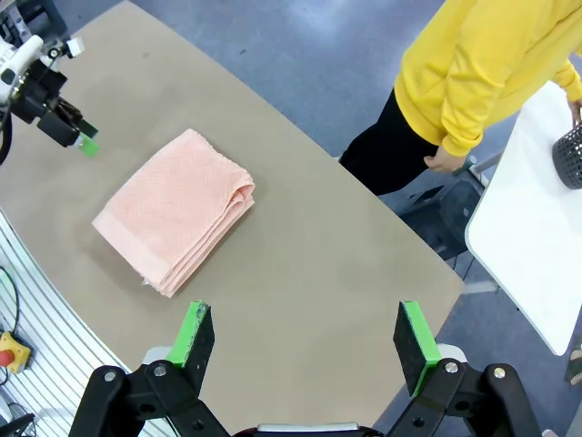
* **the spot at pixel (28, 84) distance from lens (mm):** 325
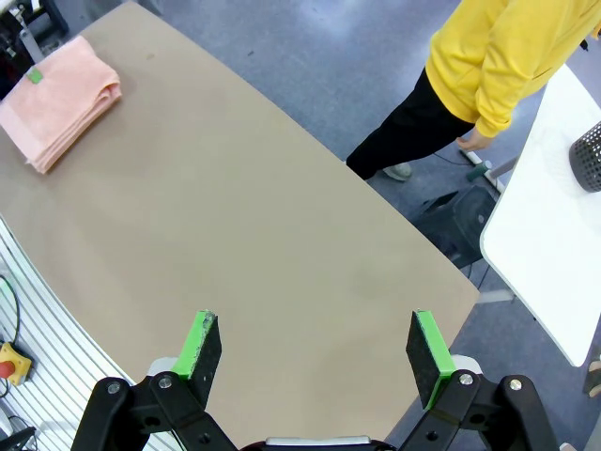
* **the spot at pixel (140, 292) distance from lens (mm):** 565
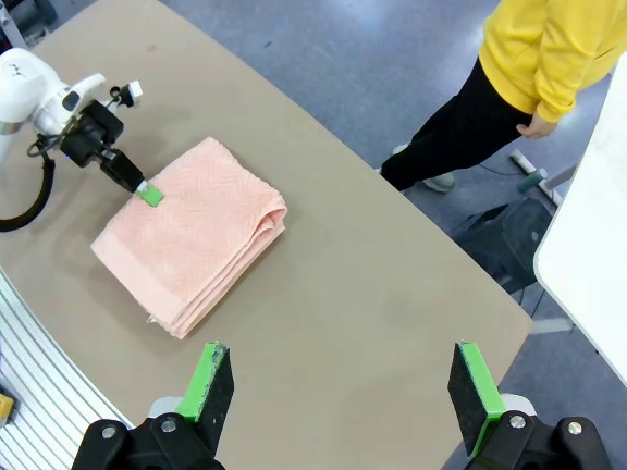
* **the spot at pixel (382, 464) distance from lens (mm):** 568
